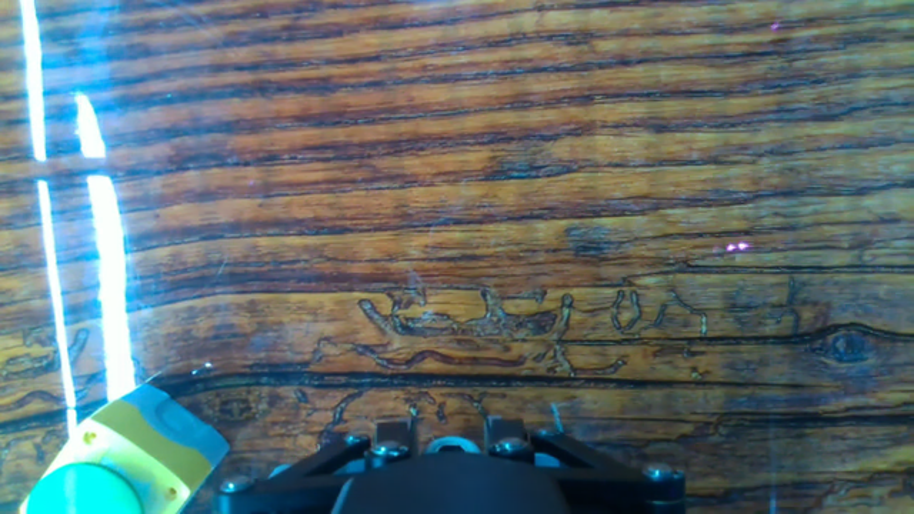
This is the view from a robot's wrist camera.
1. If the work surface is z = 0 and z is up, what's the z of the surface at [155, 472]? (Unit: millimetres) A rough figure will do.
66 mm.
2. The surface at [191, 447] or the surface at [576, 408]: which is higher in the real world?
The surface at [191, 447].
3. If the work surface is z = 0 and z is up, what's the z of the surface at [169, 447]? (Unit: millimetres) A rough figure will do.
49 mm.
